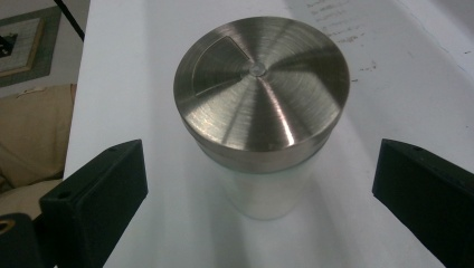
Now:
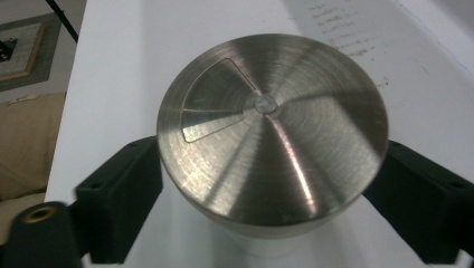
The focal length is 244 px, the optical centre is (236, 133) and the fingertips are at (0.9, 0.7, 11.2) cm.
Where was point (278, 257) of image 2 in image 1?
[276, 218]
